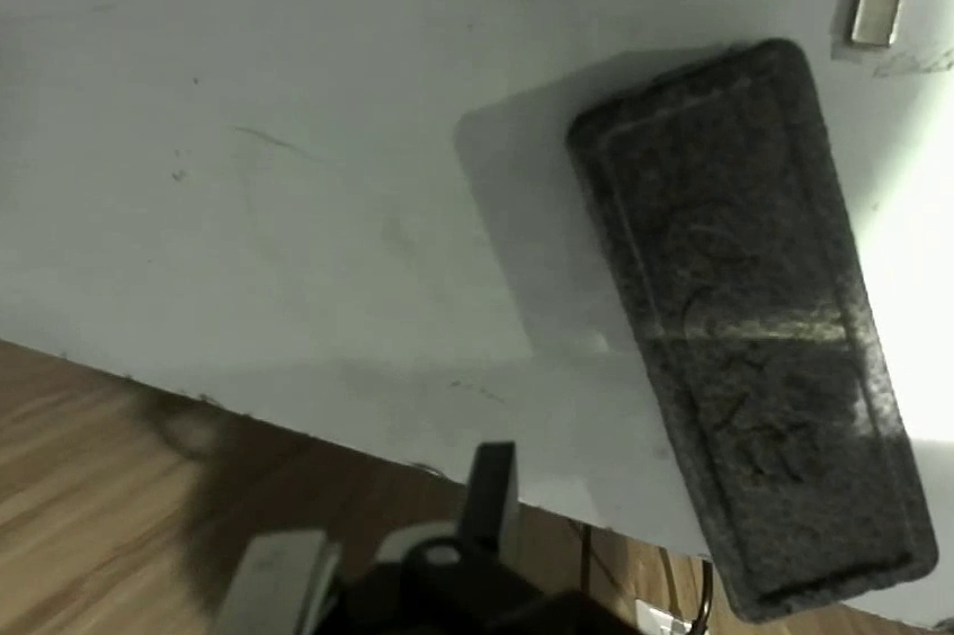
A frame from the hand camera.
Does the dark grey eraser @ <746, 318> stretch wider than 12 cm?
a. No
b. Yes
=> a
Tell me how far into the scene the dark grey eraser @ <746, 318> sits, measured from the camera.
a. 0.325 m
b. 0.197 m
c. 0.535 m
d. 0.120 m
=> b
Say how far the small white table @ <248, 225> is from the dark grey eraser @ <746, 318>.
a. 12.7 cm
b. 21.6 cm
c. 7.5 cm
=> a
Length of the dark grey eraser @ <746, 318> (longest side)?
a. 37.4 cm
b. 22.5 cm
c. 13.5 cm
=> c
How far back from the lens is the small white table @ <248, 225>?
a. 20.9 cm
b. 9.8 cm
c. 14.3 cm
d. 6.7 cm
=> a
